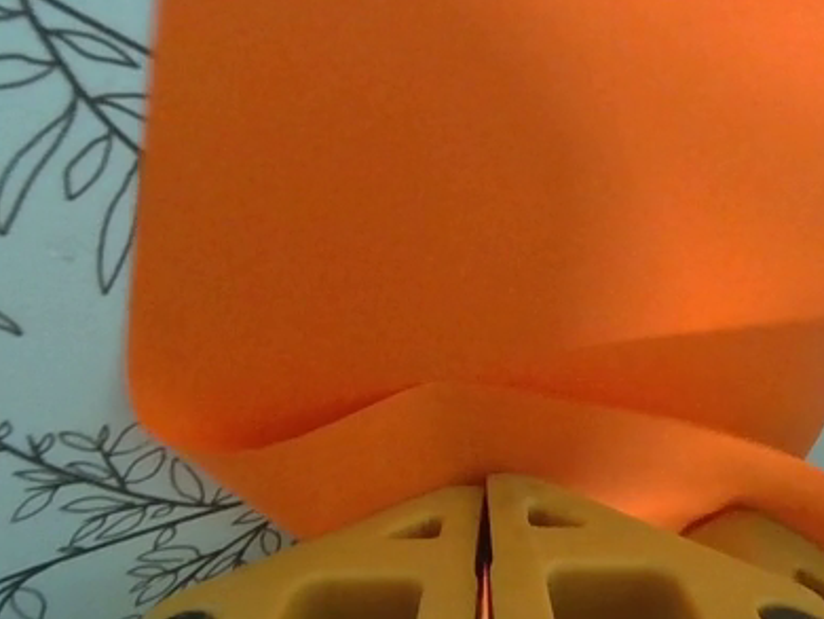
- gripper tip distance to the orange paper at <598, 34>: 2.2 inches.
